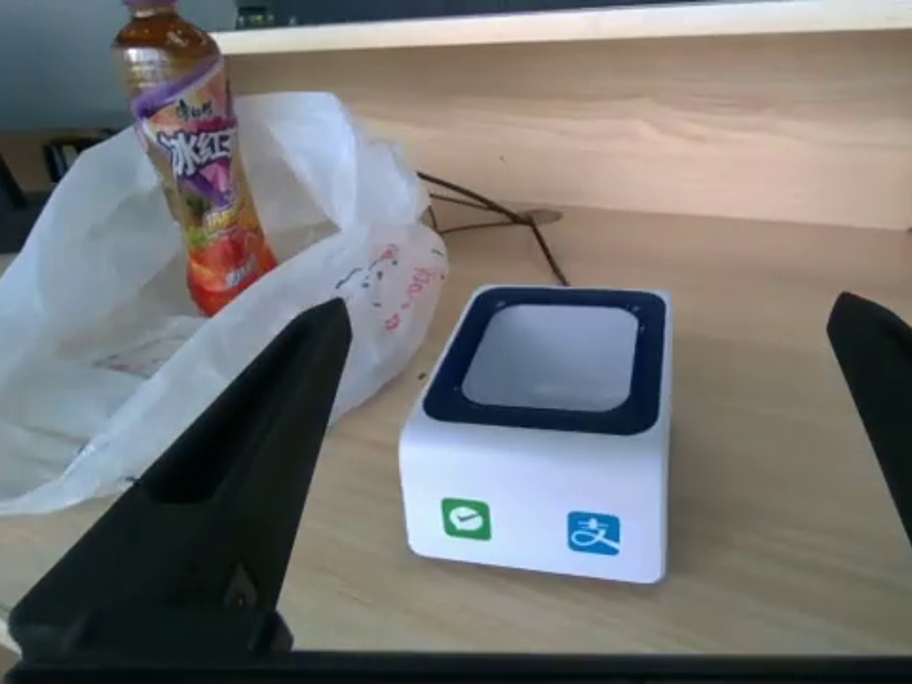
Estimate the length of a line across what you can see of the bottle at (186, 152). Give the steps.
Physical size ≈ 5.2 cm
Edges: (153, 162), (237, 138)
Size in the image = √((237 − 153)² + (162 − 138)²) = 87 px
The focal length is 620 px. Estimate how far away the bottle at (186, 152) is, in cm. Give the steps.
Depth = focal length × physical size ÷ size in the image = 620 × 5.2 ÷ 87 = 37.1 cm
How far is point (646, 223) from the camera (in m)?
0.552
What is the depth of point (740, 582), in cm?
22.5
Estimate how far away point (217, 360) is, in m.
0.292
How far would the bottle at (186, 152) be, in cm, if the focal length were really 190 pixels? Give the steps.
Depth = focal length × physical size ÷ size in the image = 190 × 5.2 ÷ 87 = 11.4 cm
